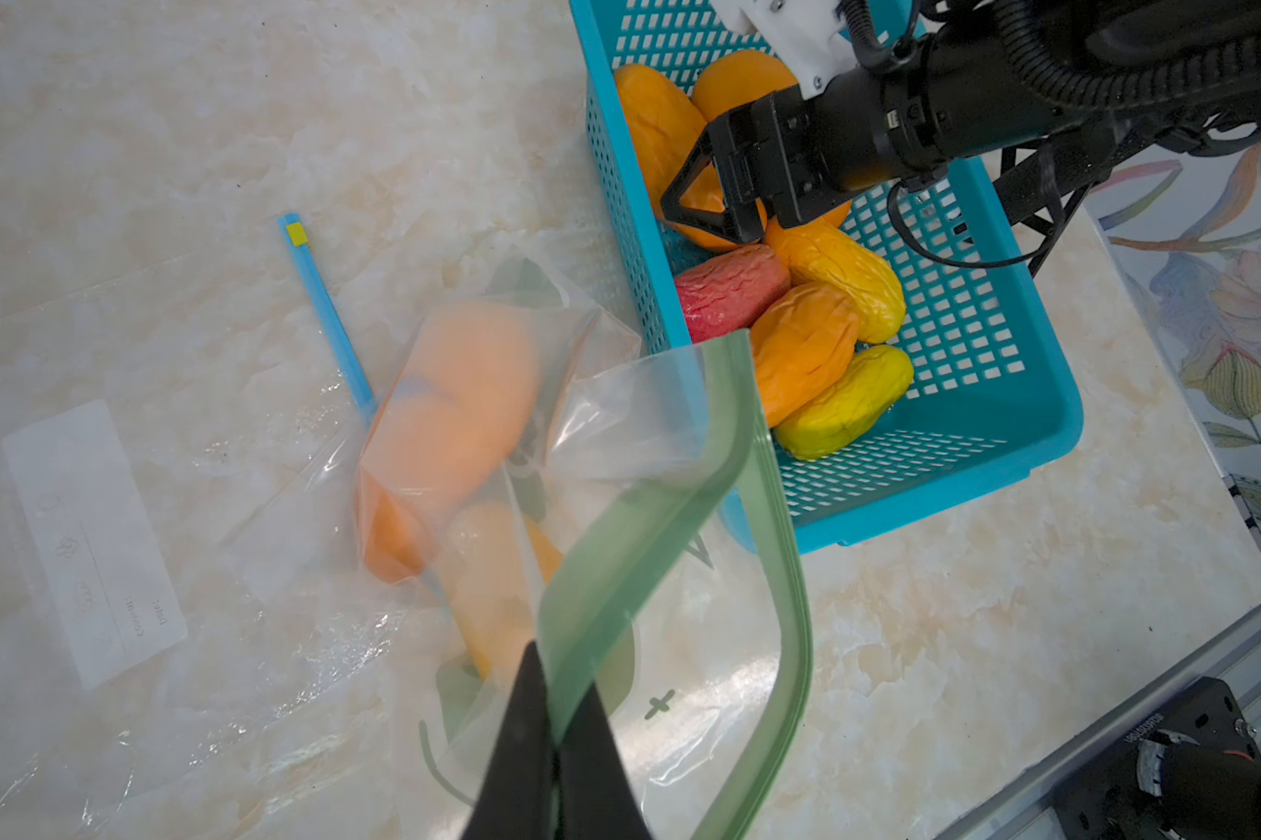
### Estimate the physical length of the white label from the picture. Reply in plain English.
Tip to tip, the white label measures about 0.136 meters.

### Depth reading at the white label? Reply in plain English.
From the viewpoint of this photo, the white label is 0.283 meters away.

